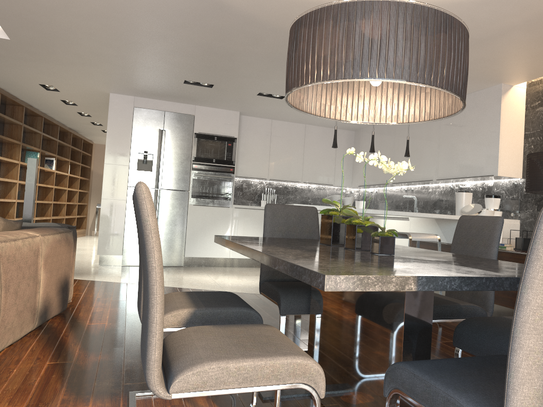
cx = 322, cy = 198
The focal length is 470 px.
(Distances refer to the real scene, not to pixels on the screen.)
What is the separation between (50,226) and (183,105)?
12.2ft

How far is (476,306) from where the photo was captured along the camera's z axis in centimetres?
248

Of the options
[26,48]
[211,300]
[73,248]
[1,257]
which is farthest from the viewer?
[26,48]

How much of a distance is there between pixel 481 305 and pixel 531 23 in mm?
2332

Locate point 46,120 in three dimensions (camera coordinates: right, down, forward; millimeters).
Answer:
(-5355, -1519, 9041)

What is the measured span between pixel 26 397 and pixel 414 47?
2.26 m

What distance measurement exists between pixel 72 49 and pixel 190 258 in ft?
11.3

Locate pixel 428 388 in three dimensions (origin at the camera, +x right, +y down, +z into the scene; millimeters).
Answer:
(278, 499, 1225)

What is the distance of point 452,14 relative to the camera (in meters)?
1.81

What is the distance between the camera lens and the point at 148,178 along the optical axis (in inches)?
274

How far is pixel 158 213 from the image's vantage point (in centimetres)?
706

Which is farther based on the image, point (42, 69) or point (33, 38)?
point (42, 69)

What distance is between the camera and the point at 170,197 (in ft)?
23.2

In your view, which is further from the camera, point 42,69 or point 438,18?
point 42,69

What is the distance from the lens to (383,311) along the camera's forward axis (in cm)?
176

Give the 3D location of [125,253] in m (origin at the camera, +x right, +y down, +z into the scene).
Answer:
(-2.89, 0.80, 6.83)

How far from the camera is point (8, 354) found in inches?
105

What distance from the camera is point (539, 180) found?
427cm

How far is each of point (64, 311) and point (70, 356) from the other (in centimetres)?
127

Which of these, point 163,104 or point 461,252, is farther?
point 163,104

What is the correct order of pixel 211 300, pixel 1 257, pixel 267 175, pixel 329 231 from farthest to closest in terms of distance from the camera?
pixel 267 175
pixel 1 257
pixel 329 231
pixel 211 300

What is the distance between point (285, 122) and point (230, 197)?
1665 mm

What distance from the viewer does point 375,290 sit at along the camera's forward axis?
118 cm
